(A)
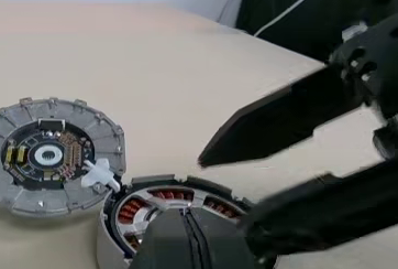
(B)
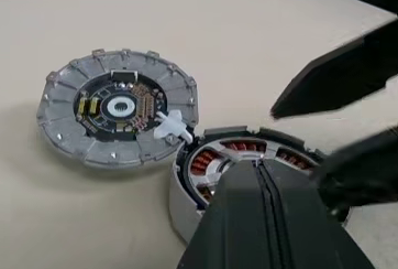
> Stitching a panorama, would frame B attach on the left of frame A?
Yes
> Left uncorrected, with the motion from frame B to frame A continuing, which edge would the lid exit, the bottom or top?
Bottom
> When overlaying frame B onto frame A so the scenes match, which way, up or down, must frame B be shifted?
Down
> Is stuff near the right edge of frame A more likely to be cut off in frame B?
Yes
